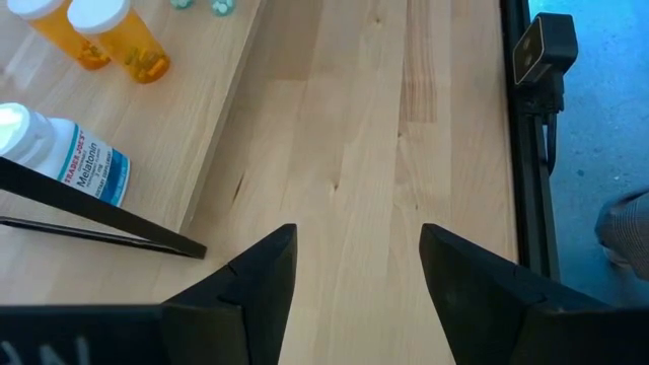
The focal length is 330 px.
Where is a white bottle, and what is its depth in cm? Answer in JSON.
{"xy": [46, 143], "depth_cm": 19.3}
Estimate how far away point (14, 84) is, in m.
0.382
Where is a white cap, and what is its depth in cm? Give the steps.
Pixel: (95, 16)
Endpoints: (68, 17), (125, 17)
Size in the image = 125 - 68 = 57 px
True size ≈ 4.3 cm
Depth = focal length × true size / size in the image = 330 × 4.3 / 57 = 24.9 cm
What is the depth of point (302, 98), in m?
0.328
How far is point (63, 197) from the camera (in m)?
0.144
